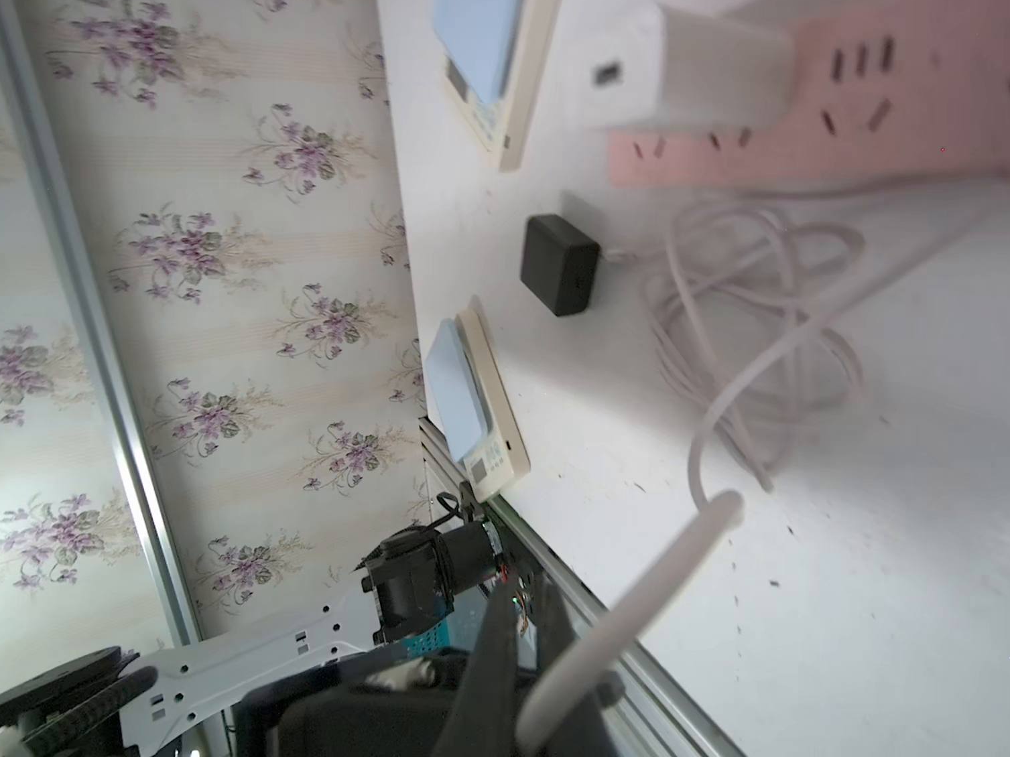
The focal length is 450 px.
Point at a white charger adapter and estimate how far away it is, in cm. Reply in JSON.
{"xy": [677, 68], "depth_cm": 11.9}
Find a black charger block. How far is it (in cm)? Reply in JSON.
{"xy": [561, 256], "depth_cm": 27.6}
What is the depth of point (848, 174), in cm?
13.8
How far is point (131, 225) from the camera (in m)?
0.567
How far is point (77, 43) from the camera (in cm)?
51.5
